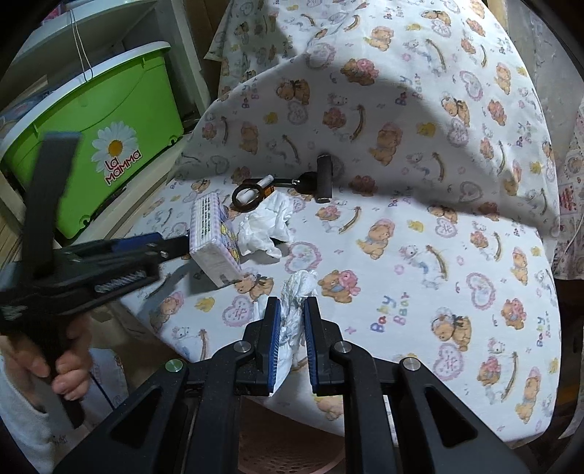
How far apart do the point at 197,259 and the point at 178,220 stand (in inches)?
5.85

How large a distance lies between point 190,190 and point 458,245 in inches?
14.40

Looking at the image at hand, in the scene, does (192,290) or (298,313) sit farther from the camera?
(192,290)

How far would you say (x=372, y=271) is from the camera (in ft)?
0.580

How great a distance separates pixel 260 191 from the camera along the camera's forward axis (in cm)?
25.7

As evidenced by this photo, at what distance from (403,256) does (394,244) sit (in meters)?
0.015

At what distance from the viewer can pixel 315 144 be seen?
0.233 metres

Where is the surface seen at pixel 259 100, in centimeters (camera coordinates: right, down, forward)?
(-3.6, -16.2, 21.1)

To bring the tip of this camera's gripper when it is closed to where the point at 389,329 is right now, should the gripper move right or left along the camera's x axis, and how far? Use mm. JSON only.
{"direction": "right", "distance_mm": 69}

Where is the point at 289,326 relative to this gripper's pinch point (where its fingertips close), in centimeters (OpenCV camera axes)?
(-0.2, 0.8, -1.0)

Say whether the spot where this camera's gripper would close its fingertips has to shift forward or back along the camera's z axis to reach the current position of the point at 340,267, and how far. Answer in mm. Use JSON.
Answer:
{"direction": "forward", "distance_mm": 57}

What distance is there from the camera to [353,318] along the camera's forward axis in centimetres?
15.4

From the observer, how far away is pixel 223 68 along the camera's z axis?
336 millimetres

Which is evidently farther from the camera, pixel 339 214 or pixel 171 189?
pixel 171 189

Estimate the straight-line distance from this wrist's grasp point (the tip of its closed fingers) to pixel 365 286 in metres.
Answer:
0.070

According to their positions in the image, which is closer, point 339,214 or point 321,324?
point 321,324

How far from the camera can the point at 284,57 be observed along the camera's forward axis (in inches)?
9.12

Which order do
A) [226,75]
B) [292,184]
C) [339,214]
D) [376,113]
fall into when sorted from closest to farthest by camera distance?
[376,113] → [339,214] → [292,184] → [226,75]

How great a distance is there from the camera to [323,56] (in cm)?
15.4

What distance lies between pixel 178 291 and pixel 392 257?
20.3cm

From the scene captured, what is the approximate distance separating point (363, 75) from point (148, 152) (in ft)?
1.529

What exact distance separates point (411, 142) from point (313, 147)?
10.9 centimetres

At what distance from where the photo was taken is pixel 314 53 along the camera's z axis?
15.5 centimetres

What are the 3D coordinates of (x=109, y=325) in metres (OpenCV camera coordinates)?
(-0.384, 0.168, 0.334)

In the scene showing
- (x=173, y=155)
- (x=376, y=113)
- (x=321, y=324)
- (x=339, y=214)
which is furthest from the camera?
(x=173, y=155)

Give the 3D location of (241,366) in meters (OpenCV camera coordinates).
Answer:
(-0.017, 0.042, 0.068)

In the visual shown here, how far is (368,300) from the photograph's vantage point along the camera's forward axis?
161mm
